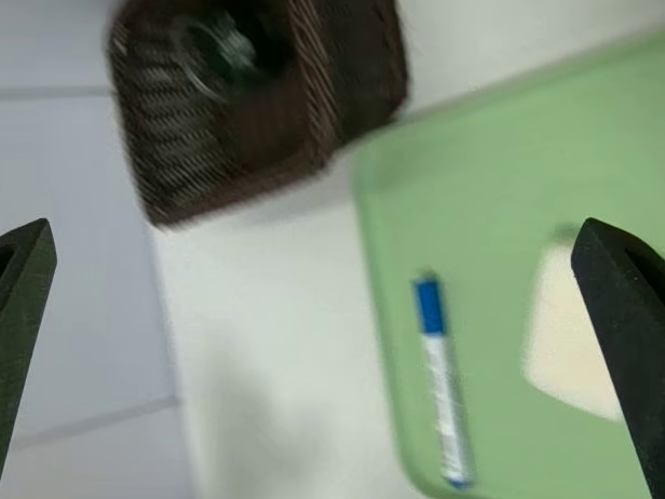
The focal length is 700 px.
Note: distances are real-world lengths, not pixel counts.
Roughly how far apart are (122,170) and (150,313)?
0.19 meters

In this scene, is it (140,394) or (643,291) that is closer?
(643,291)

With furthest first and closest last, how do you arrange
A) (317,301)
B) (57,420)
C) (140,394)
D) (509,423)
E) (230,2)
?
(140,394), (57,420), (317,301), (230,2), (509,423)

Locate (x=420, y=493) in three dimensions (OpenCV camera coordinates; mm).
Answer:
(65, 185, 534)

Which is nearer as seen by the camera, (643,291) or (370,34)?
(643,291)

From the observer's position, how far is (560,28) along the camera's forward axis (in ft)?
1.31

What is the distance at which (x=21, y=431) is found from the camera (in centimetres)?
76.1

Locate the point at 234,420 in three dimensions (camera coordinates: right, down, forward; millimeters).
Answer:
(-108, 188, 757)

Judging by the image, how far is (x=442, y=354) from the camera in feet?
1.59

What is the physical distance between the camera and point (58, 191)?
2.687 feet

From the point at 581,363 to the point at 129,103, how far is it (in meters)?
0.45

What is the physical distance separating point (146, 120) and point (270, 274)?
18.4cm

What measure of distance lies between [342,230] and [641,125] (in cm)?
25.2

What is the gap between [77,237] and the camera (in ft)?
2.71

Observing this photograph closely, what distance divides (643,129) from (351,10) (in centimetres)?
18.5

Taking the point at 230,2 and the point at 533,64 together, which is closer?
the point at 533,64

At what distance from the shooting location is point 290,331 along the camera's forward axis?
0.65 metres

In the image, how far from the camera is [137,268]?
0.87 metres

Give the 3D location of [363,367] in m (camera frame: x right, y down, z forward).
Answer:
(0.023, 0.096, 0.570)

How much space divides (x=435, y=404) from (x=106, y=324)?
1.581 feet

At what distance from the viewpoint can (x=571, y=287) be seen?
38.1 cm

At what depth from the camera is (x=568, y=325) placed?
0.39 m

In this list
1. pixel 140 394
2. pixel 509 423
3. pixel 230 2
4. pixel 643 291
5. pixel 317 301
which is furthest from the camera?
pixel 140 394
